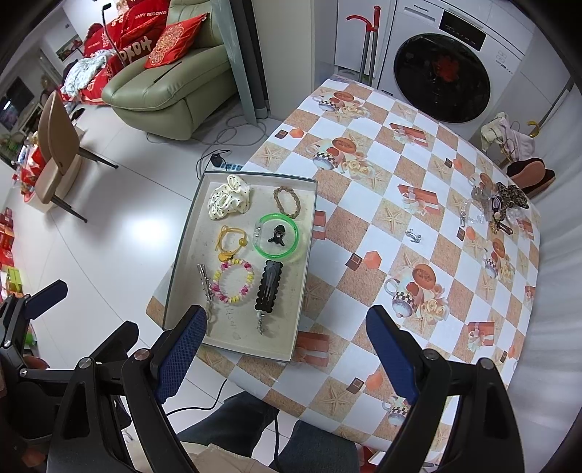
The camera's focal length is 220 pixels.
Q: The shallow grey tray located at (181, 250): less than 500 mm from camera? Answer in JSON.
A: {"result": true}
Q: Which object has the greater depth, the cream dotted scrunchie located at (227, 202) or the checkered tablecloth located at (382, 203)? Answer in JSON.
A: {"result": "checkered tablecloth"}
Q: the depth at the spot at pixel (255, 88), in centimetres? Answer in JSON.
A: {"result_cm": 93.0}
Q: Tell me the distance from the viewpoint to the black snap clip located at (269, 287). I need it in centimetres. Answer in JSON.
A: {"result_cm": 34.5}
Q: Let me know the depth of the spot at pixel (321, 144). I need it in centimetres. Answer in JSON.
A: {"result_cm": 42.7}
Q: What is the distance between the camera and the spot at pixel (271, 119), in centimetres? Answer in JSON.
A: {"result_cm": 117.6}
